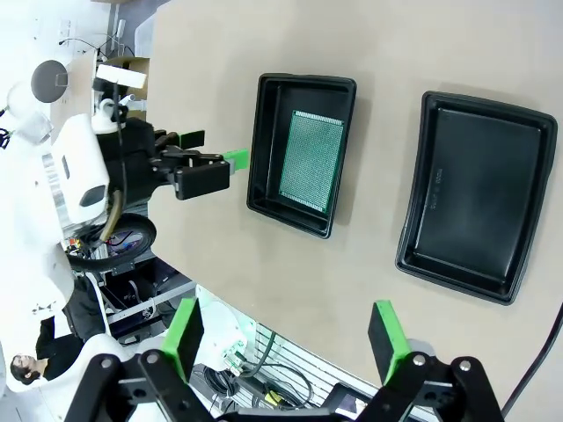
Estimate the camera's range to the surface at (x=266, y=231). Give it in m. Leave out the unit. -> 0.481
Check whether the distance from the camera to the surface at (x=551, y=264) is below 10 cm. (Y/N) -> N
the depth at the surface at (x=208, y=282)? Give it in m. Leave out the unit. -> 0.612
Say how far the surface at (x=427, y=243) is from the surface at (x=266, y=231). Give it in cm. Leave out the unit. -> 24.1
